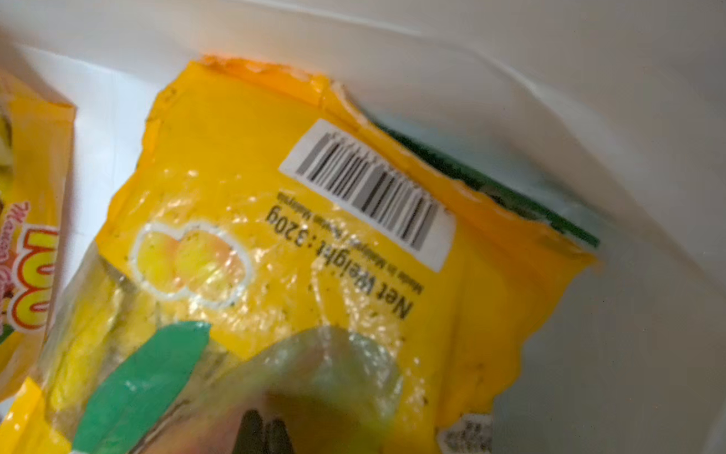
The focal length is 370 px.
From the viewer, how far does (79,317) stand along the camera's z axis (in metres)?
0.097

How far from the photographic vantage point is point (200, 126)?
0.103 meters

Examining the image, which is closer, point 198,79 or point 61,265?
point 198,79

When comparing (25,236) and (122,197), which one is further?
(25,236)

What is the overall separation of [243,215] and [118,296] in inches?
1.73

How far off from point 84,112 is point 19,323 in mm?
90

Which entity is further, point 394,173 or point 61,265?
point 61,265

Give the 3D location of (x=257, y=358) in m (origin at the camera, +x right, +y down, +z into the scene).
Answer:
(-0.030, 0.035, 0.102)

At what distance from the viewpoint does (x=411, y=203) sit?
0.114 m

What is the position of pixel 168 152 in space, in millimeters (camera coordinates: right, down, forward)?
(-58, -21, 101)

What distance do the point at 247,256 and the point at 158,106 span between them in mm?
52

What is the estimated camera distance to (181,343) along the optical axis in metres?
0.099

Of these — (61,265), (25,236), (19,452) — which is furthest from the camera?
(61,265)

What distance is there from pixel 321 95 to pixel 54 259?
13.4 centimetres

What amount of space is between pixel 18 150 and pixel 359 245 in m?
0.136

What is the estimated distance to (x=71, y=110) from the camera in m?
0.136

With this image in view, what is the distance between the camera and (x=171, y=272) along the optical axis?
9.8 centimetres

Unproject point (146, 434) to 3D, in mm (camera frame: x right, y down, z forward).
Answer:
(-61, 56, 96)

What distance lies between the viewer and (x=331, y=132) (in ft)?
0.360

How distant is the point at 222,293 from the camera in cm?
10.0

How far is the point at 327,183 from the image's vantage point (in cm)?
10.6

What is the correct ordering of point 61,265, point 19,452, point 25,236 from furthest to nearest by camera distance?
point 61,265 > point 25,236 > point 19,452
